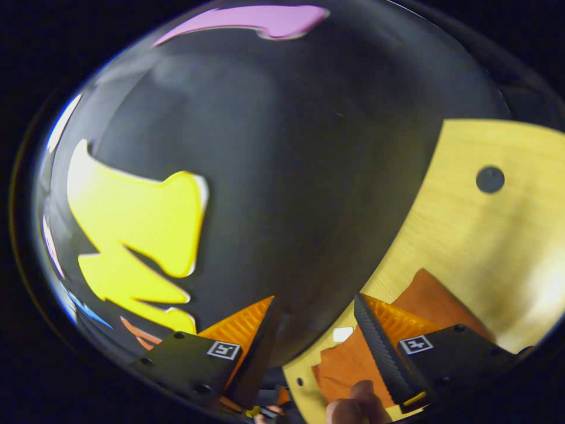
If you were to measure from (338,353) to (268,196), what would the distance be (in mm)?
521

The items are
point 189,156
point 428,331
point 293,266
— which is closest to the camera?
point 428,331

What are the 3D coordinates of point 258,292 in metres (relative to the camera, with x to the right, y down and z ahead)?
(-0.050, 0.167, 0.320)

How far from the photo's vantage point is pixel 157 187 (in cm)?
23.0

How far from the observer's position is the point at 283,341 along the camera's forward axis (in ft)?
1.371

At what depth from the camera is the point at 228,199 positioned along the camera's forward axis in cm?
25.4

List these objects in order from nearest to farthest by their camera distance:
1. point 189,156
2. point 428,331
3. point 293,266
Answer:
point 428,331, point 189,156, point 293,266

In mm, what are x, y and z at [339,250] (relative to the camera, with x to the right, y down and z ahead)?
(106, 82, 333)

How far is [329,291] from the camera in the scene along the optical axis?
376mm

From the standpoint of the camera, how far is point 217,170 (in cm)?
23.9

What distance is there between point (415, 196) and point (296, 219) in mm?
290

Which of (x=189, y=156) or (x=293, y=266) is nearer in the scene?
(x=189, y=156)

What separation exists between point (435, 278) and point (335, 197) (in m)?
0.263

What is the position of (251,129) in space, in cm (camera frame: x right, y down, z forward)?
(-4.5, -12.2, 22.7)

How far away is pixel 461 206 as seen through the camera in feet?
0.777

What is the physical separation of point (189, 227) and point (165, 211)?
0.049m

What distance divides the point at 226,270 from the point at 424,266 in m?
0.373

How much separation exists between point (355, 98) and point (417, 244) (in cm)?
34.6

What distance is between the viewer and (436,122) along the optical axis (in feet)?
0.871

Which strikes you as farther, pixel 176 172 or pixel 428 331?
pixel 176 172

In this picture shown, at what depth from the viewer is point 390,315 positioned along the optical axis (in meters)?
0.083

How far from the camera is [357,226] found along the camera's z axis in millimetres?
324
